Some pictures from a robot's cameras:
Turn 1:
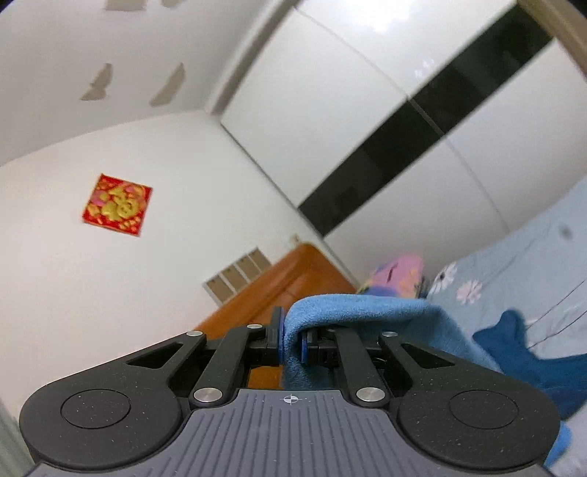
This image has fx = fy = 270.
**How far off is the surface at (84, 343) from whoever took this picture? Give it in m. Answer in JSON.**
{"answer_m": 0.86}

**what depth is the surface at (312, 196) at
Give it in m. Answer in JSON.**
{"answer_m": 1.83}

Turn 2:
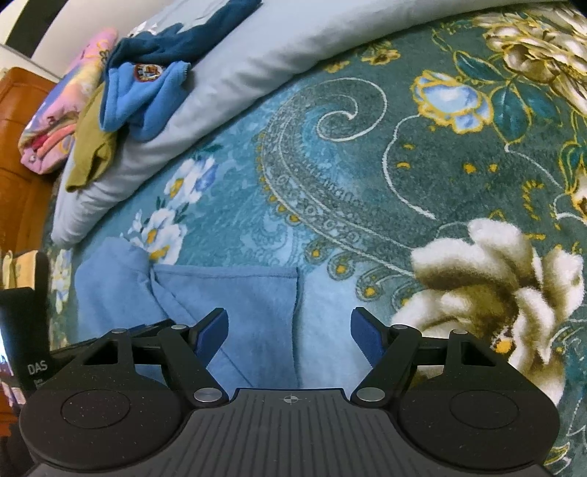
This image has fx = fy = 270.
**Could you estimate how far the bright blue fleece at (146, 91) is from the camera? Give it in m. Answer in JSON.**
{"answer_m": 0.28}

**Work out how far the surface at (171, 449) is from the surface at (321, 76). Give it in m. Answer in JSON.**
{"answer_m": 0.33}

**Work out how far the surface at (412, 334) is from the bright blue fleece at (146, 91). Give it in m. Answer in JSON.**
{"answer_m": 0.39}

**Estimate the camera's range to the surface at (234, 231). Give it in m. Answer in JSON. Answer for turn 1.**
{"answer_m": 1.58}

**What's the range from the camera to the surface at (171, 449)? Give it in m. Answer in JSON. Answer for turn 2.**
{"answer_m": 0.04}

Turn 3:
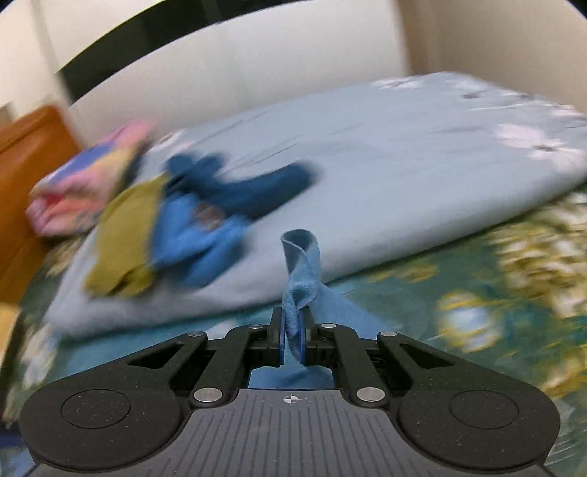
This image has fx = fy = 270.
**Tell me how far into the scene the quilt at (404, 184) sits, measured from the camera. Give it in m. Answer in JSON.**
{"answer_m": 0.40}

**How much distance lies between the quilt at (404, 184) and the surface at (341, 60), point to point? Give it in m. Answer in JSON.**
{"answer_m": 1.33}

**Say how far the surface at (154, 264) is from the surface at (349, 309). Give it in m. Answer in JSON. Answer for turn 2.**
{"answer_m": 0.26}

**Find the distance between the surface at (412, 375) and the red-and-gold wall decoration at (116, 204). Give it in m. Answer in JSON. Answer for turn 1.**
{"answer_m": 1.53}

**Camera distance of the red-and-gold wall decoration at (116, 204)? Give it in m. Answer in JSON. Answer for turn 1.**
{"answer_m": 1.22}

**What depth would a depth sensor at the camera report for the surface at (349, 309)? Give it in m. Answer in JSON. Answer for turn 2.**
{"answer_m": 0.19}

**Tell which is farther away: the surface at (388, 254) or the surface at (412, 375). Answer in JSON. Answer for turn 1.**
{"answer": "surface at (388, 254)"}

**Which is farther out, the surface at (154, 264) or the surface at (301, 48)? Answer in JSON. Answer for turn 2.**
{"answer": "surface at (154, 264)"}

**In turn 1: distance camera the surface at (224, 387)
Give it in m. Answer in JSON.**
{"answer_m": 0.06}

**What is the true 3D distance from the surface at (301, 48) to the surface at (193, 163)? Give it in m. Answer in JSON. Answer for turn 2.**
{"answer_m": 0.20}

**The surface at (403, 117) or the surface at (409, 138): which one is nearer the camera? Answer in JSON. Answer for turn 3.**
{"answer": "surface at (409, 138)"}

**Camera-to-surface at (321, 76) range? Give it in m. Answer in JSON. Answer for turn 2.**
{"answer_m": 0.26}

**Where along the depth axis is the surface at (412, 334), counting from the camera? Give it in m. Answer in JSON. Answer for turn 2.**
{"answer_m": 0.09}

